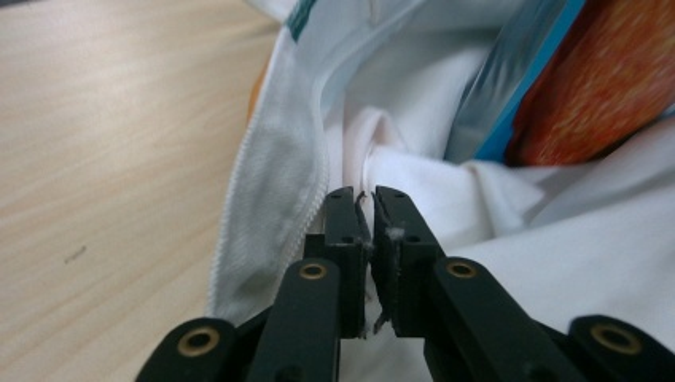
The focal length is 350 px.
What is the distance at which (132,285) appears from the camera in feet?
0.456

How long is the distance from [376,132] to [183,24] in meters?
0.182

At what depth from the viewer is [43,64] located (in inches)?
7.98

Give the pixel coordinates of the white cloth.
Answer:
[279, 159]

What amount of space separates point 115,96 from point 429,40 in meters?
0.174

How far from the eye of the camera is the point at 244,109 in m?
0.198

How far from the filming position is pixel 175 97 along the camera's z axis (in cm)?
19.8

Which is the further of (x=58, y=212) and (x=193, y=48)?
(x=193, y=48)

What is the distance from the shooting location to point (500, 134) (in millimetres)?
137

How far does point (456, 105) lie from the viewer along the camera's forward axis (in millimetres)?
169

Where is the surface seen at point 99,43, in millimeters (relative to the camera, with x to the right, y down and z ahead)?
(-151, -94, 218)

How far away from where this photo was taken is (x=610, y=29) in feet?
0.315

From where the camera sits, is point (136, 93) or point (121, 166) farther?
point (136, 93)

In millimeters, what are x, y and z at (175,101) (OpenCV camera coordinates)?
(-92, -52, 196)

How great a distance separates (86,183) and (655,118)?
0.799 ft

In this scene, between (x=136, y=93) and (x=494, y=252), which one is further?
(x=136, y=93)

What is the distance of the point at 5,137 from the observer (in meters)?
0.172

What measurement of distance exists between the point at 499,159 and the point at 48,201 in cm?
20.2
